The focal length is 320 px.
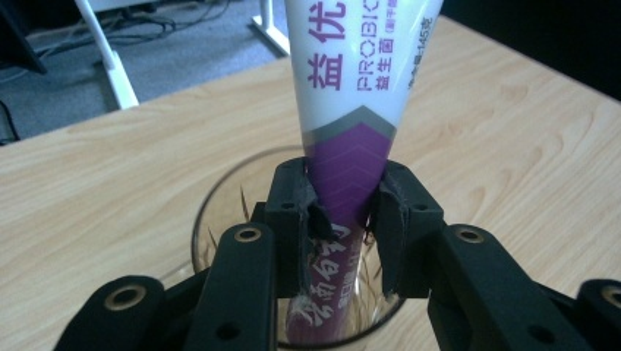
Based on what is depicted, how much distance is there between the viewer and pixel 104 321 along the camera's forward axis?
5.2 centimetres

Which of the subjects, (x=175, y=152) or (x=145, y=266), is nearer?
(x=145, y=266)

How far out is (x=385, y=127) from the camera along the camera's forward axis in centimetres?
8.4

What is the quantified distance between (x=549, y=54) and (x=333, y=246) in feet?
3.93

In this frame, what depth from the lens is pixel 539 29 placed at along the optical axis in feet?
3.16

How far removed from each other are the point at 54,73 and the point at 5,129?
0.36 m

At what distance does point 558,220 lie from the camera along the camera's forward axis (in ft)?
0.78

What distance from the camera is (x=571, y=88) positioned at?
13.80 inches

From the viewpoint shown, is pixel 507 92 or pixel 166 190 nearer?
pixel 166 190

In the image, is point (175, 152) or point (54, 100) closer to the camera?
point (175, 152)

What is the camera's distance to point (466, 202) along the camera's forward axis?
0.798ft

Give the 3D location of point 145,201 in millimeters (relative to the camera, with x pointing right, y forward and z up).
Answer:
(-122, 235, -19)

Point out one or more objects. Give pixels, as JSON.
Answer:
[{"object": "clear glass", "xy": [221, 220]}]

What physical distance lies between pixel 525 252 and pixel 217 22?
1.88m

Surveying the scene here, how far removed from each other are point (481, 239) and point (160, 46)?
5.918 ft

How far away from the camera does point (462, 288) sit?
0.200 ft

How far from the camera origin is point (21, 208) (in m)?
0.23

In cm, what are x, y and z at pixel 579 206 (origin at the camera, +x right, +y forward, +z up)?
(20.9, 24.5, -2.4)
